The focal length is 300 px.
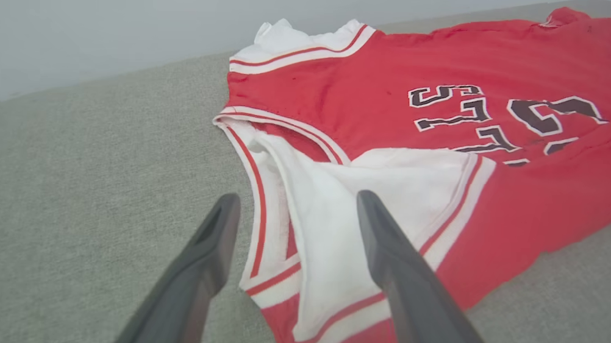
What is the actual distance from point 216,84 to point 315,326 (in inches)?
9.50

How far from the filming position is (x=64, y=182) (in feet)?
0.72

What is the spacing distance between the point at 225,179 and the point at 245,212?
32 millimetres

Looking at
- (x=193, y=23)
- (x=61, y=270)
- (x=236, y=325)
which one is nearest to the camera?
(x=236, y=325)

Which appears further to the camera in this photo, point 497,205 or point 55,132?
point 55,132

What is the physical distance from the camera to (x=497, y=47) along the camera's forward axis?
321mm

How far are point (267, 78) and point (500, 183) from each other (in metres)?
0.22

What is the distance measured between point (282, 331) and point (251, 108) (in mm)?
173

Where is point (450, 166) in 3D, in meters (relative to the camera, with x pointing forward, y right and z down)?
(0.179, 0.088, -0.003)

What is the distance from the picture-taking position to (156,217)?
0.636 ft

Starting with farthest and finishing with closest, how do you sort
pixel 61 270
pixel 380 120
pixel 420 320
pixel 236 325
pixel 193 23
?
pixel 193 23 > pixel 380 120 > pixel 61 270 > pixel 236 325 > pixel 420 320

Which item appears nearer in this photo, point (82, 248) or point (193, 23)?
point (82, 248)

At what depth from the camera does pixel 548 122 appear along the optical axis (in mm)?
232

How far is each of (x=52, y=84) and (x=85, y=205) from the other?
44.4 cm

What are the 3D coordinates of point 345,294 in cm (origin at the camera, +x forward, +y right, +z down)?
(14.6, 2.0, 6.1)

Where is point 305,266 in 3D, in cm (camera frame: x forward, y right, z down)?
(15.0, 0.0, 4.8)

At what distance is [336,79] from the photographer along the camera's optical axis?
28.7 cm

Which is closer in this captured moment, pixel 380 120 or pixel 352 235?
pixel 352 235

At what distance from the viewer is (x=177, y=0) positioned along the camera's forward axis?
1.525 ft

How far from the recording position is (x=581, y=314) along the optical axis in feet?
0.49

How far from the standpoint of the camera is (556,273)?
162 mm

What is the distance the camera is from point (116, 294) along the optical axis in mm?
164

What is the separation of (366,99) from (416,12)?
43.3 centimetres
